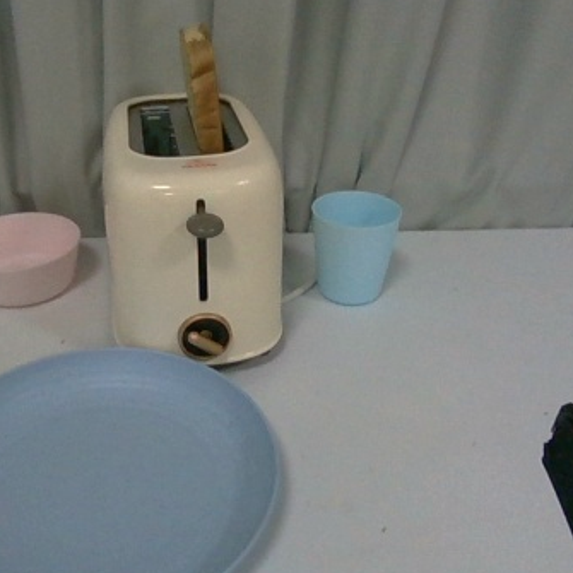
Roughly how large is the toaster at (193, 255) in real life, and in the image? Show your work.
Actual size: about 17.3 cm
Edge pixels: (193, 134), (193, 358)
Size in pixels = 358 - 134 = 224 px
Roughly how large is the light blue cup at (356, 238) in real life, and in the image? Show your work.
Actual size: about 10.4 cm
Edge pixels: (356, 190), (356, 303)
Size in pixels = 303 - 190 = 113 px
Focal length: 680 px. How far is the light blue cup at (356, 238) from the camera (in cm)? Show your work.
Distance = focal length * actual size / size in pixels = 680 * 10.4 / 113 = 62.6 cm
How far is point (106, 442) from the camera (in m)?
0.460
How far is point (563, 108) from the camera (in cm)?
63.9
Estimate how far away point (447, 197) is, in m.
0.697
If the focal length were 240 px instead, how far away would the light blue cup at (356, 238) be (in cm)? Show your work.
Distance = focal length * actual size / size in pixels = 240 * 10.4 / 113 = 22.1 cm
